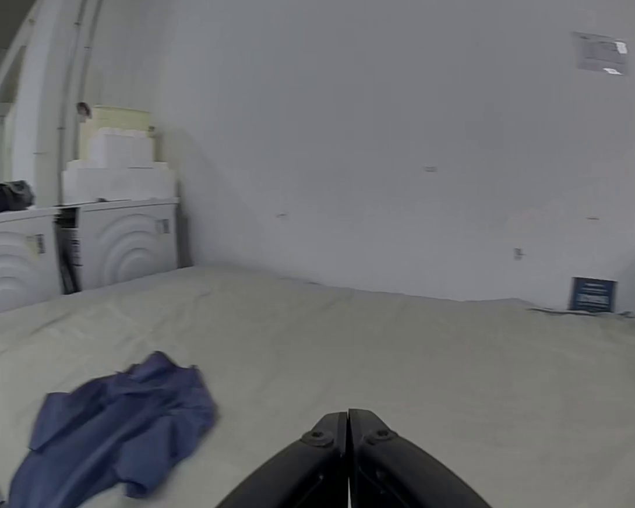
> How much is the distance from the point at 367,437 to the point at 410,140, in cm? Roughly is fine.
Approx. 122 centimeters
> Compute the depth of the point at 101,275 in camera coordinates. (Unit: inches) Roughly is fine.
Approx. 49 inches
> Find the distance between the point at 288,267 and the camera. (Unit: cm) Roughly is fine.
Approx. 148 centimeters
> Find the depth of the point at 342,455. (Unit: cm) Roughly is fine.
Approx. 8 centimeters
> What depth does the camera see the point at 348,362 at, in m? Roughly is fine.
Approx. 0.64 meters
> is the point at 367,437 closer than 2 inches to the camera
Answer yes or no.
No
